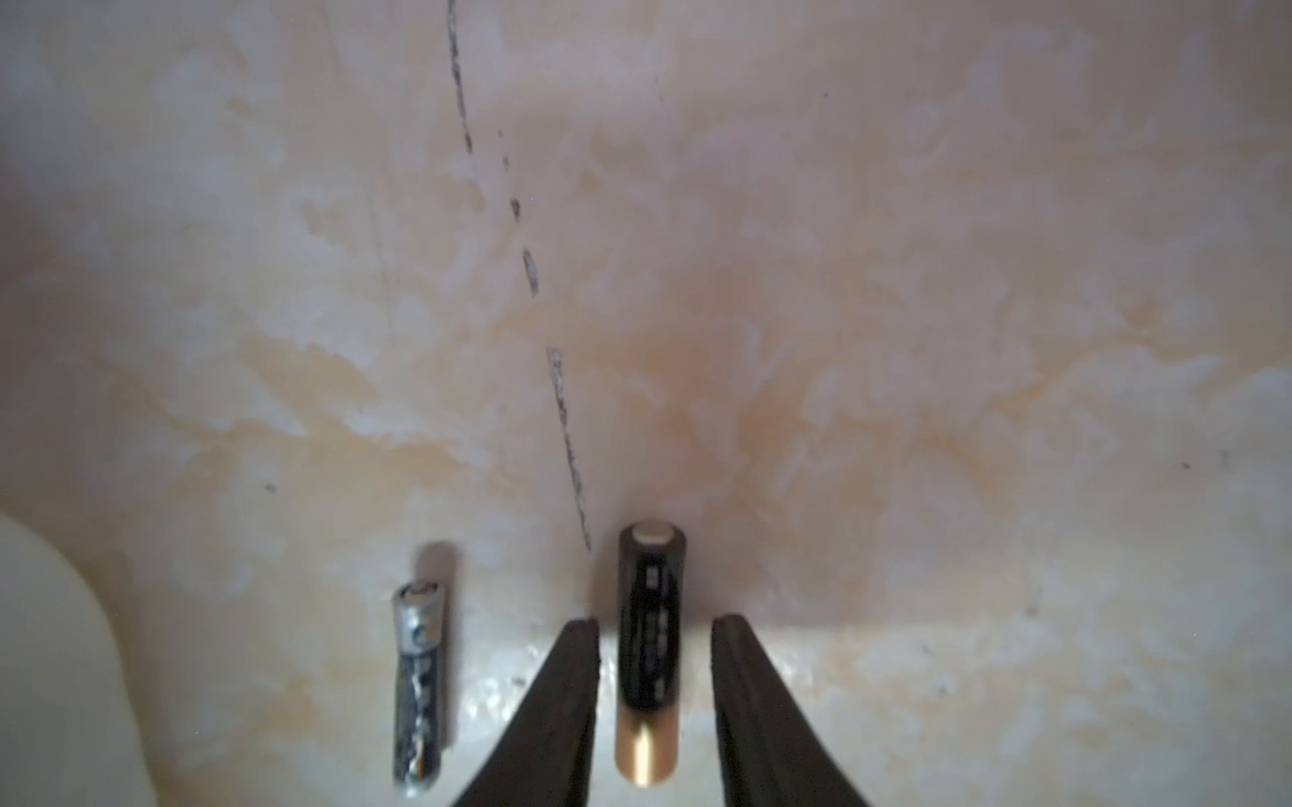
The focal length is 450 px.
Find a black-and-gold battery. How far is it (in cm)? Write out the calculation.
Position in the image: (653, 542)
Edges: (618, 652), (679, 654)
Span in pixels = √((679 − 618)² + (654 − 652)²) = 61 px
Real span ≈ 1.3 cm
Depth = focal length × real span / span in pixels = 450 × 1.3 / 61 = 9.6 cm
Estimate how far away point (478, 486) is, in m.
0.100
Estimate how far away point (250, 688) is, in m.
0.104
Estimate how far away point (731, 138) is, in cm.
9.3
